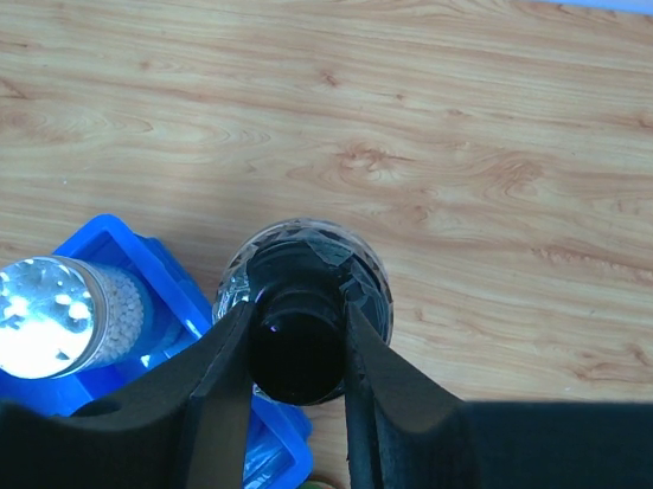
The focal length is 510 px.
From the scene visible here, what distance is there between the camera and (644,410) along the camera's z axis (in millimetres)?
33

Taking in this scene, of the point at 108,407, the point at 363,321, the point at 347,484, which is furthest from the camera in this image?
the point at 347,484

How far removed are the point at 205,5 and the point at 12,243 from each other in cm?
24.5

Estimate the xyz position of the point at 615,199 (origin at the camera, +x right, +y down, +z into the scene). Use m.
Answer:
(0.218, -0.034, 0.385)

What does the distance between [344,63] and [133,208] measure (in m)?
0.201

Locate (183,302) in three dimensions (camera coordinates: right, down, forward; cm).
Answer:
(-8.5, 3.4, 30.1)

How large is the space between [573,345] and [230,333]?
334 mm

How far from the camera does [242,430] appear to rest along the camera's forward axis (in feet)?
0.367

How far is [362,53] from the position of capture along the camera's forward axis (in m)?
0.403

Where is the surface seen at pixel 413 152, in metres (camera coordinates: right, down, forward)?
(0.066, -0.071, 0.394)

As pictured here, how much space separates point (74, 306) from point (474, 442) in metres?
0.235

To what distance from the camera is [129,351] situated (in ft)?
0.943

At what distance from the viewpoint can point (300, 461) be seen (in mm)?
289

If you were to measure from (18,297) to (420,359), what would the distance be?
263mm

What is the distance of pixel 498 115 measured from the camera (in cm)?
39.5

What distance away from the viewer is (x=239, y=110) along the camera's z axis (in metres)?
0.401

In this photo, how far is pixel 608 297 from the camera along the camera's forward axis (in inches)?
14.87

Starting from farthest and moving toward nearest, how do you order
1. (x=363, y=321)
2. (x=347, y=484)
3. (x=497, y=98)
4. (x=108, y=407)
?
(x=497, y=98), (x=347, y=484), (x=363, y=321), (x=108, y=407)

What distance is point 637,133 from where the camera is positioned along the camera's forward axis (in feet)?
1.281

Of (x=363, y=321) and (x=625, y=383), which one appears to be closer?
(x=363, y=321)

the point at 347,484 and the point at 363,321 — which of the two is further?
the point at 347,484
